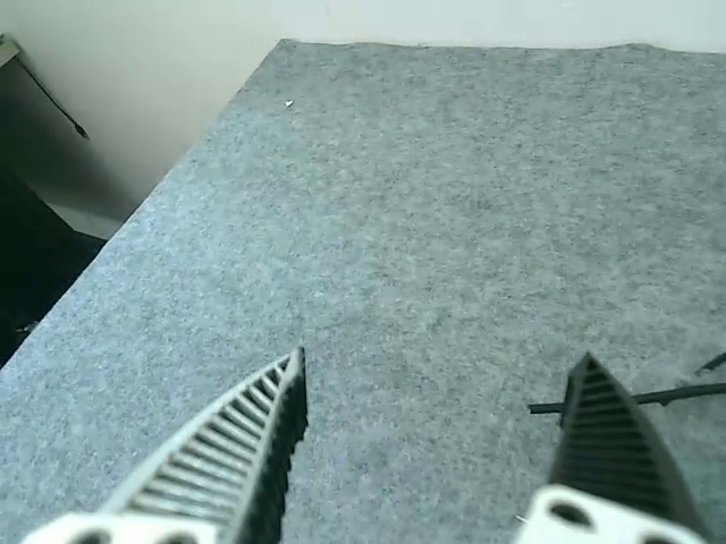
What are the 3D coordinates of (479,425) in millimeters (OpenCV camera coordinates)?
(66, 84, 285)

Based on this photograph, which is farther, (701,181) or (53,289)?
(53,289)

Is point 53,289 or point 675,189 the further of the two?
point 53,289

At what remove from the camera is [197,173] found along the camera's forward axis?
0.491 meters

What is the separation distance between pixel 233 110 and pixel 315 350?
0.315m

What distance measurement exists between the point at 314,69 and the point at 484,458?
42.5 centimetres

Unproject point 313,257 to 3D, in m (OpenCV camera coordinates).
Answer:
(-0.036, -0.012, 0.389)

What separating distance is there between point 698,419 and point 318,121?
37.9cm

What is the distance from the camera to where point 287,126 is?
495 millimetres

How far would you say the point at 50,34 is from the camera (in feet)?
2.615

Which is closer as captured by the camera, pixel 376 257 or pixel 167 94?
pixel 376 257

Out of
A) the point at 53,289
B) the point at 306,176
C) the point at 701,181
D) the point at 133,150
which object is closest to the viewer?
the point at 701,181

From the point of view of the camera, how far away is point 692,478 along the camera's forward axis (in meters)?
0.244

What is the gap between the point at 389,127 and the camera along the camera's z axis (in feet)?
1.486

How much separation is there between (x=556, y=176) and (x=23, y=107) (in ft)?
3.631

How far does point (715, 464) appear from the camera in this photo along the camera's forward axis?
0.802ft

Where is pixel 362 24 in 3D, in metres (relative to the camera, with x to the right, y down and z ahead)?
(0.001, -0.257, 0.528)

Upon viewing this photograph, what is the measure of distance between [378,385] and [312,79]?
1.149ft

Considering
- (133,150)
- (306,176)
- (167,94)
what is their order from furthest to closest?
(133,150), (167,94), (306,176)

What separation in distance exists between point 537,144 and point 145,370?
1.106 feet

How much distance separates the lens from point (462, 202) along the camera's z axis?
0.381 meters

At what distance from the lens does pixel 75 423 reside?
1.184 ft

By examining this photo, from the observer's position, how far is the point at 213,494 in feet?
0.264
